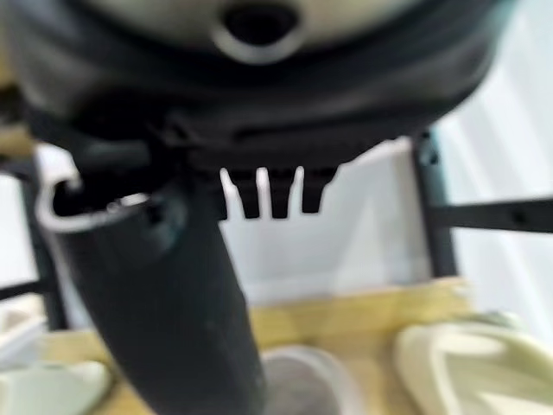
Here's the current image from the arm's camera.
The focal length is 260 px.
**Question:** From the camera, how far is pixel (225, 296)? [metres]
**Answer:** 0.076

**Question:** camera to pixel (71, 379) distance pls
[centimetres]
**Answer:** 29.3

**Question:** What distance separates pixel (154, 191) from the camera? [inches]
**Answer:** 2.4

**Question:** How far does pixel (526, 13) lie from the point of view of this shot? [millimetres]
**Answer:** 285

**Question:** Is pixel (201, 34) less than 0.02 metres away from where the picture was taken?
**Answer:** No

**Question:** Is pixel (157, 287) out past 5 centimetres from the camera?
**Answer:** Yes

